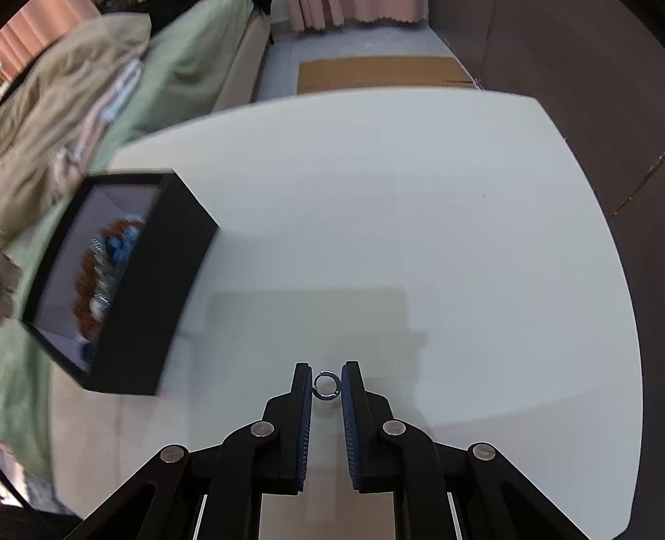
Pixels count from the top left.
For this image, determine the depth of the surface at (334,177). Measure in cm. The surface at (334,177) sits about 19.0 centimeters away.
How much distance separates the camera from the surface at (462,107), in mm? Approximately 205 millimeters.
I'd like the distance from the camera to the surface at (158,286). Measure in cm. 14.7 centimeters from the camera.
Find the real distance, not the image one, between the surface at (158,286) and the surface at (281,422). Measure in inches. About 4.5 inches apart.
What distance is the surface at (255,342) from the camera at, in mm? I'd estimate 153 millimeters.
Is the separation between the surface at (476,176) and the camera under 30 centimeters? yes
